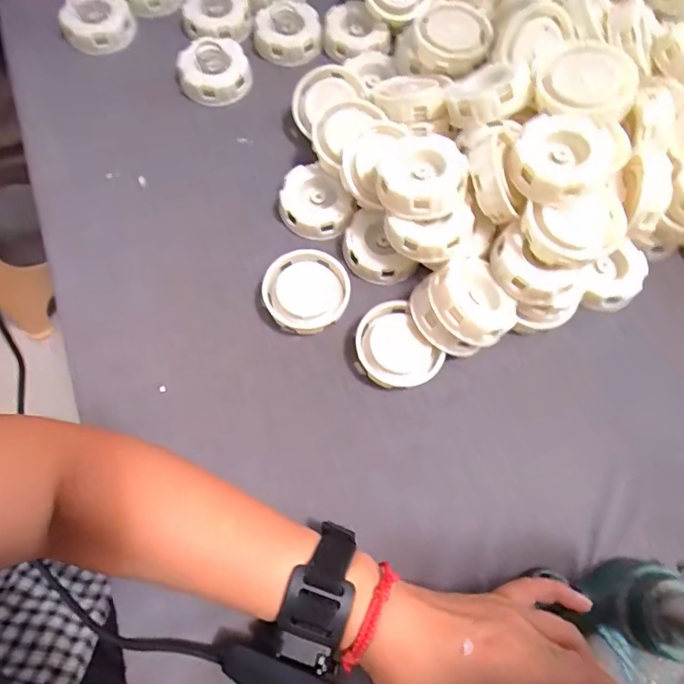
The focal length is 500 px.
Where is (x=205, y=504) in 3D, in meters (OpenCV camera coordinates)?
(-0.078, 0.093, 0.285)

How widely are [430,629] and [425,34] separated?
1.454 ft

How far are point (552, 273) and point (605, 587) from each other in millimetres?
202

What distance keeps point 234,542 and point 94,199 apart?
14.35 inches

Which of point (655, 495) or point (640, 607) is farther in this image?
point (655, 495)

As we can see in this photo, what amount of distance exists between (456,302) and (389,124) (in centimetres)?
15.6

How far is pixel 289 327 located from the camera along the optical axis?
37.5 cm

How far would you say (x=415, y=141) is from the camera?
355 mm

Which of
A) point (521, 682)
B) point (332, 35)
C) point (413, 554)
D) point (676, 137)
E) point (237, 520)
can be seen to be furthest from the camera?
point (332, 35)

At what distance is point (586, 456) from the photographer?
14.16 inches

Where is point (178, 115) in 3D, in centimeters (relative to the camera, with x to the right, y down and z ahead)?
(-15.7, -21.9, 48.0)

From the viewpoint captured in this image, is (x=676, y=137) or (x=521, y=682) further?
(x=676, y=137)

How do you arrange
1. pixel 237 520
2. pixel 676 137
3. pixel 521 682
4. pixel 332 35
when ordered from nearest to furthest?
pixel 521 682 → pixel 237 520 → pixel 676 137 → pixel 332 35

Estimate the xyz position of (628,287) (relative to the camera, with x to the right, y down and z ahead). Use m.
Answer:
(0.222, -0.042, 0.387)

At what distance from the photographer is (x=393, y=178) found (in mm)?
358

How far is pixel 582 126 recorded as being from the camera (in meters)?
0.339

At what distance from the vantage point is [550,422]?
36.6cm

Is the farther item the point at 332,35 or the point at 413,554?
the point at 332,35

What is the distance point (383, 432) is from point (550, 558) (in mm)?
138

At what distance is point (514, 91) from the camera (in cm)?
35.7

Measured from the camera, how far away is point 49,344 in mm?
1079

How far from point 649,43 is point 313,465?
0.438 m

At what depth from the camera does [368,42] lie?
0.465 m
